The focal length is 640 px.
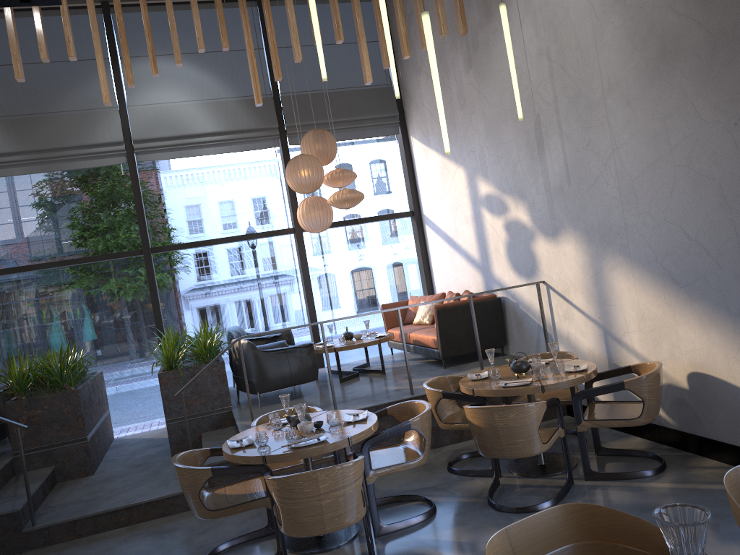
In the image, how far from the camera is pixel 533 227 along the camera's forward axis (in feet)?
21.7

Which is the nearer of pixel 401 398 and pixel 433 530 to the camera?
pixel 433 530

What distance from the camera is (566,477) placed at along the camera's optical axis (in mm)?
4634

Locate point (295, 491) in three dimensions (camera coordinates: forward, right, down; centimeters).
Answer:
(349, -41, 116)

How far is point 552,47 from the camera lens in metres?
5.81

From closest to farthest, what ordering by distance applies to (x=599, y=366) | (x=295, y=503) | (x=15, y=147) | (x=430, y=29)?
(x=295, y=503), (x=430, y=29), (x=599, y=366), (x=15, y=147)

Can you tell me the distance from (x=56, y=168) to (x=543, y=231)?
6172mm

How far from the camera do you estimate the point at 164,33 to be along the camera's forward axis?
8.73 meters

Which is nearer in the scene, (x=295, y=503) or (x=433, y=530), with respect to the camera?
(x=295, y=503)

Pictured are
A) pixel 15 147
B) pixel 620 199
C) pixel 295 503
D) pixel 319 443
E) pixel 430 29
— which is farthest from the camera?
pixel 15 147

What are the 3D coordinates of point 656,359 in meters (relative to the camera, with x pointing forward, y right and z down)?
(5.15, 2.30, 0.66)

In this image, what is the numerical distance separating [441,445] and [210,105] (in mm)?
5604

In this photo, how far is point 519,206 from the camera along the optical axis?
22.4 feet

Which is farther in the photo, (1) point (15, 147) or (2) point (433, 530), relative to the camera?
(1) point (15, 147)

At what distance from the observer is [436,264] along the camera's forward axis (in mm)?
9355

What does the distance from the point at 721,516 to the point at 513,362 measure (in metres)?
1.84

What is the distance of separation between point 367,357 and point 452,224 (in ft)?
6.90

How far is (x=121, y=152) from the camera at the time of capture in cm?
850

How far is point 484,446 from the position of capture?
4.39 metres

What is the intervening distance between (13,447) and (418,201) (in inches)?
238

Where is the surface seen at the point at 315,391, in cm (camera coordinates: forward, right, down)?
(727, -62, 129)

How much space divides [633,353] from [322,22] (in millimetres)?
6538

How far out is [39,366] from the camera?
664 centimetres
